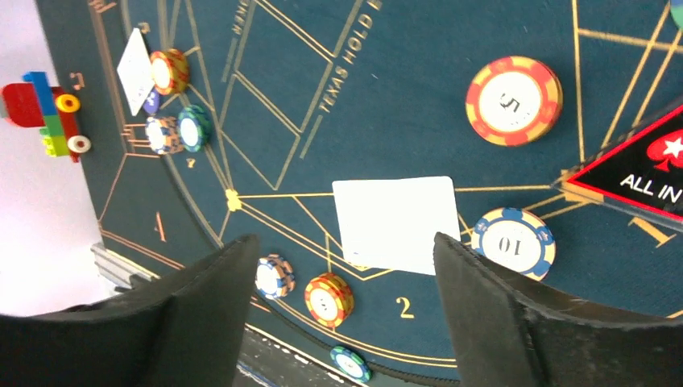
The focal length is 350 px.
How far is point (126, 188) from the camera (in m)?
0.526
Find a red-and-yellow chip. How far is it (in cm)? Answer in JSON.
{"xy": [513, 100], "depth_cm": 15.9}
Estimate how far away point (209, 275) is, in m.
0.099
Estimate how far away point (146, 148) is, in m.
0.447
